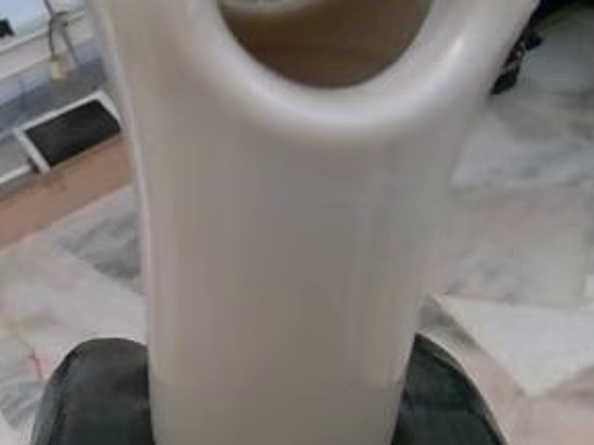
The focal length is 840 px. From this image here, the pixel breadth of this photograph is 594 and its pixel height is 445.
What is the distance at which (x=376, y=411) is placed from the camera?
0.212 ft

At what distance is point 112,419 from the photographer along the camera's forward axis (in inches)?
2.74

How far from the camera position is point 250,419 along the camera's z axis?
0.061m

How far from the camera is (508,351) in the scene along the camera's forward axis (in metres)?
1.145

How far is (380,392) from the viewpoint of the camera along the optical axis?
64mm

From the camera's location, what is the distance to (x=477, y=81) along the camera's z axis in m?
0.073

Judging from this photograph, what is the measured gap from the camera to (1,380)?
1.290m

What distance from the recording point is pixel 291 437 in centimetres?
6.2

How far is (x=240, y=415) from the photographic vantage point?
61 mm
